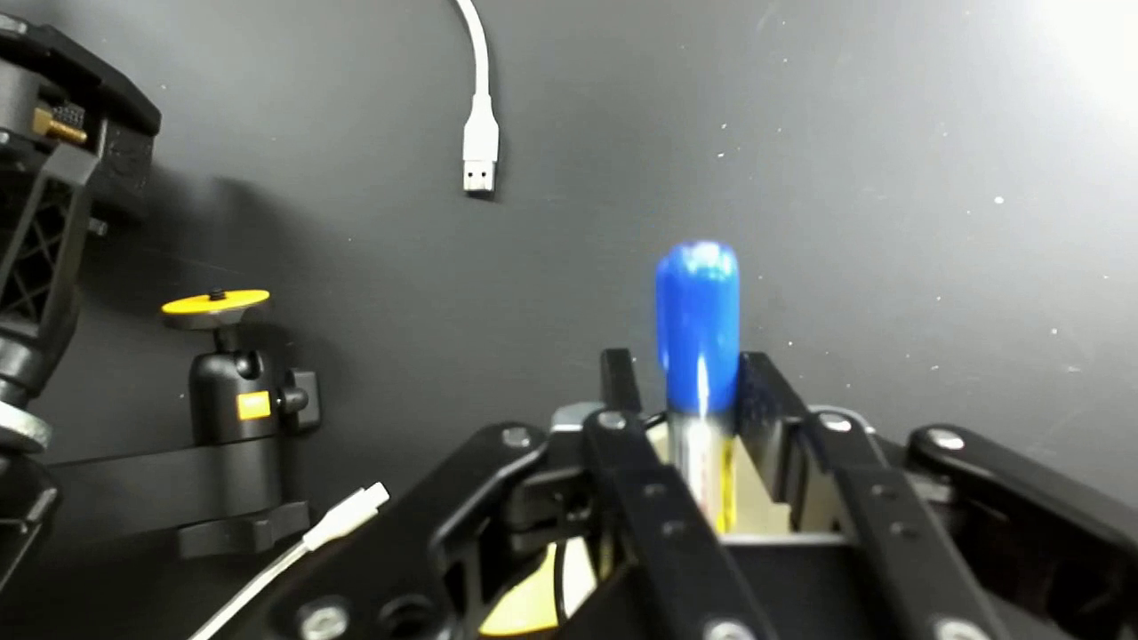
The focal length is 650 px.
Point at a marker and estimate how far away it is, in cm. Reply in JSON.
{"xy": [697, 272], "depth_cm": 15.5}
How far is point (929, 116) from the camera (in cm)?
28.5
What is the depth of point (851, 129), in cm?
28.3
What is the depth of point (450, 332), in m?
0.27
